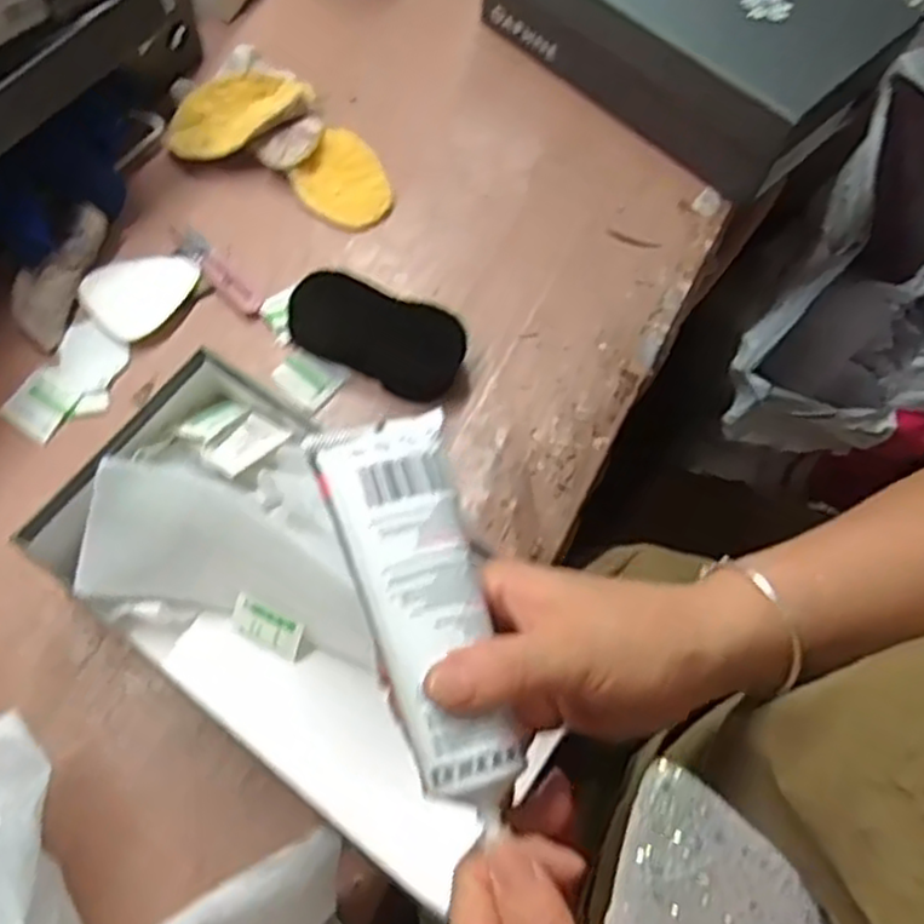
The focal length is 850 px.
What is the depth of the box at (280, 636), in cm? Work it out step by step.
Edge pixels: (85, 466), (489, 827)
Actual span ≈ 31.4 cm
Span in the image = sqrt((489 - 85)^2 + (827 - 466)^2) = 542 px
Distance = focal length * actual span / span in the image = 850 * 31.4 / 542 = 49.2 cm
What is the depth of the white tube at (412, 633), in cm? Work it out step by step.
Edge pixels: (388, 421), (489, 816)
Actual span ≈ 15.6 cm
Span in the image = sqrt((489 - 388)^2 + (816 - 421)^2) = 408 px
Distance = focal length * actual span / span in the image = 850 * 15.6 / 408 = 32.5 cm
